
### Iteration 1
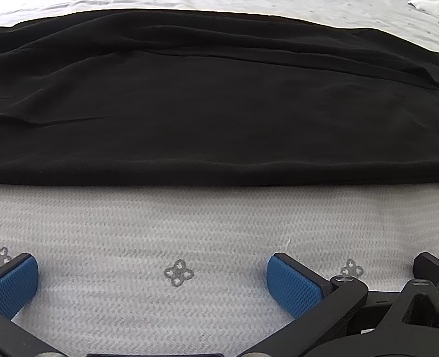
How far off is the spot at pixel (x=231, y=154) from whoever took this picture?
20.6 cm

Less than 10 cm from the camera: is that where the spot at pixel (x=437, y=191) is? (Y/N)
N

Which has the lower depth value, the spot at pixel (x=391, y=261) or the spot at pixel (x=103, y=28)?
the spot at pixel (x=391, y=261)


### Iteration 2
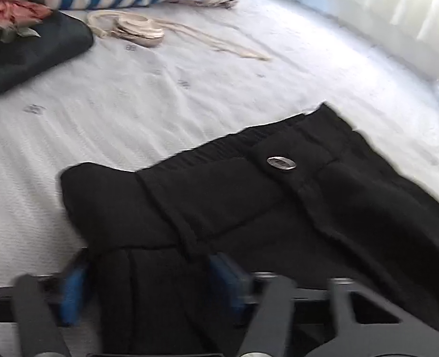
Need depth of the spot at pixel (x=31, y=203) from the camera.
16.4 cm

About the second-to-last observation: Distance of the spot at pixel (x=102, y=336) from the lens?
11.7 cm


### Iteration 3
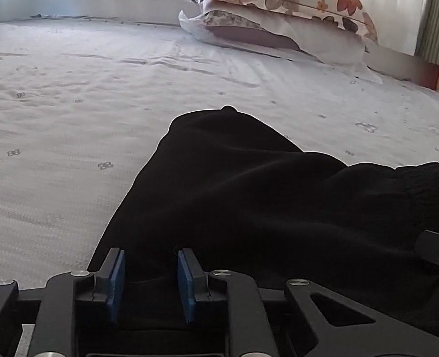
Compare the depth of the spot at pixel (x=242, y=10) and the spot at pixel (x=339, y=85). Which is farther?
the spot at pixel (x=242, y=10)

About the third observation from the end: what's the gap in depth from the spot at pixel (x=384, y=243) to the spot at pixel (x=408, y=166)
3.2 cm

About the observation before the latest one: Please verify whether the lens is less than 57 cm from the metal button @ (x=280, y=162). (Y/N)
Y

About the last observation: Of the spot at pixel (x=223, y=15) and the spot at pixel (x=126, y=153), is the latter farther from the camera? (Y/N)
N

